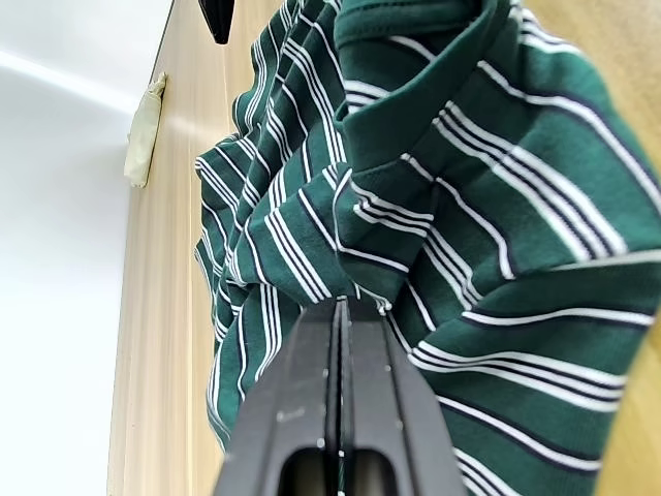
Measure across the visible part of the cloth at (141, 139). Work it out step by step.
Real size: about 20.4 cm
Endpoints: (132, 184), (153, 81)
Apparent size = sqrt((153 - 132)^2 + (184 - 81)^2) = 105 px
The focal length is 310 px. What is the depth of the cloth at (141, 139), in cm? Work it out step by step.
Depth = focal length * real size / apparent size = 310 * 20.4 / 105 = 60.2 cm
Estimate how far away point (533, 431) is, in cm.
8.6
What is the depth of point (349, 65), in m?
0.091
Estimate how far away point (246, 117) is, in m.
0.238
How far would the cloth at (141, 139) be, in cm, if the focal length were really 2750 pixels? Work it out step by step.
Depth = focal length * real size / apparent size = 2750 * 20.4 / 105 = 534.3 cm
